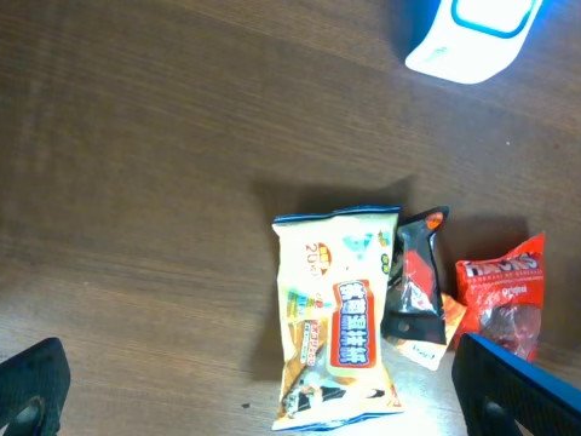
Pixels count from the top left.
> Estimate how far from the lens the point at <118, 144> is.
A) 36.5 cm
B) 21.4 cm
A)
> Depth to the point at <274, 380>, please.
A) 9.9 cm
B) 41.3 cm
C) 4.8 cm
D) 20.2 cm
B)
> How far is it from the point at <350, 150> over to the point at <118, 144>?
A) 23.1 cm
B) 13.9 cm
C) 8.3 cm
A)
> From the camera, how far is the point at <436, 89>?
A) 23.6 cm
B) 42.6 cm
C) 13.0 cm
B)
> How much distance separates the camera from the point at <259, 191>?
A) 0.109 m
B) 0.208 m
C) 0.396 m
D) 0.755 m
C)
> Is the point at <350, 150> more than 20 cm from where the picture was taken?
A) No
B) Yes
B)
